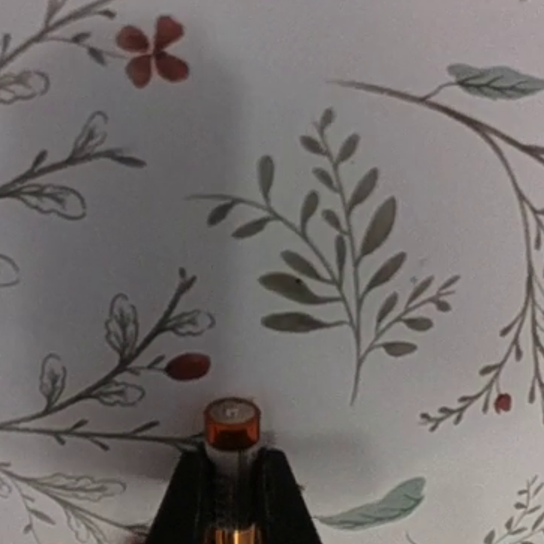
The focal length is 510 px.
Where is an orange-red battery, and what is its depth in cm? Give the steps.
Location: (233, 426)
Endpoints: (204, 424), (260, 424)
Size in the image = 260 − 204 = 56 px
Real size ≈ 1.0 cm
Distance = focal length × real size / size in the image = 510 × 1.0 / 56 = 9.1 cm
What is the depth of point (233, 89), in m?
0.082
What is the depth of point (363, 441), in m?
0.100
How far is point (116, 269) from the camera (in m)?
0.085
